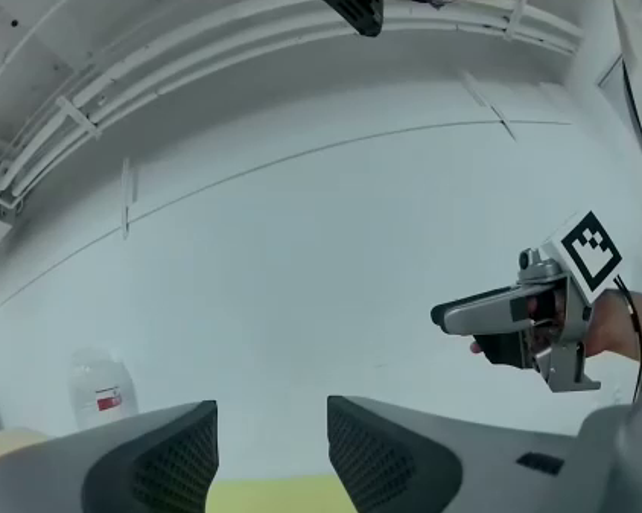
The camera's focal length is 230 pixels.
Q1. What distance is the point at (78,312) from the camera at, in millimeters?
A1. Roughly 958 mm from the viewpoint.

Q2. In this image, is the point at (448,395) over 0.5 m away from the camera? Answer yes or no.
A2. Yes

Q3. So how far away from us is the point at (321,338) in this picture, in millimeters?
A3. Looks like 929 mm.

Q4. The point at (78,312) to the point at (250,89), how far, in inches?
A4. Around 79.1 in.

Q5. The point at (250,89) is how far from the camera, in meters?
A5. The point at (250,89) sits about 1.492 m away.

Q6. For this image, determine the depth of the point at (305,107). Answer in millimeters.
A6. Approximately 1375 mm.

